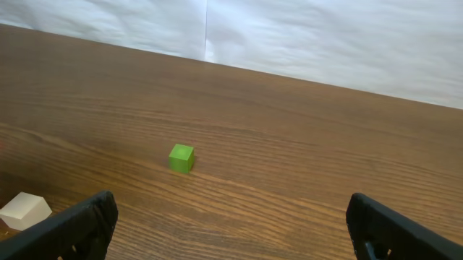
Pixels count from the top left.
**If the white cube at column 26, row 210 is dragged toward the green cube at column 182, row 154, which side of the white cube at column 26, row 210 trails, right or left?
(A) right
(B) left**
B

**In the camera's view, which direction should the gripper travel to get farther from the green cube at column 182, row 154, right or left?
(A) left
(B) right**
B

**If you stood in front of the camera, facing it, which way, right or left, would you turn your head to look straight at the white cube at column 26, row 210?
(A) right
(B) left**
A

